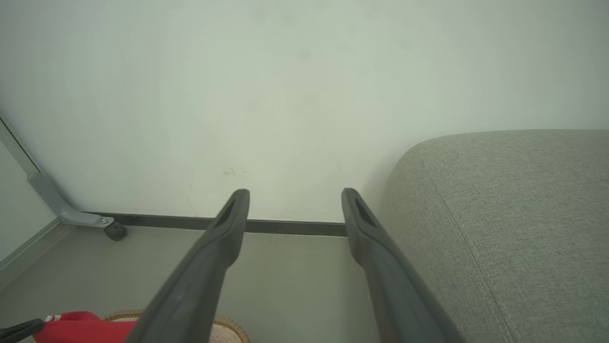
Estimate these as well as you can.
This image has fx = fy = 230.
**Question:** Checking: how far is the wall located at x=286, y=95 from my camera right now?
a: 31.2 cm b: 43.9 cm
**Answer:** b: 43.9 cm

**Question:** As seen in the photo, which lies farther from the camera: the spot at x=475, y=102 or the spot at x=218, y=250?
a: the spot at x=218, y=250 b: the spot at x=475, y=102
**Answer:** b: the spot at x=475, y=102

**Question:** If you measured straight from the wall located at x=286, y=95 to the spot at x=146, y=236 with a ruler, what would you get?
a: 92.2 cm b: 45.0 cm c: 64.4 cm
**Answer:** c: 64.4 cm

**Question:** Please tell me the depth of the spot at x=84, y=97 as seen from the camera.
a: 207.5 cm b: 416.5 cm c: 103.4 cm d: 51.5 cm
**Answer:** d: 51.5 cm

**Question:** At what distance from the camera does the spot at x=311, y=233 appear?
a: 65.5 cm b: 35.4 cm
**Answer:** a: 65.5 cm

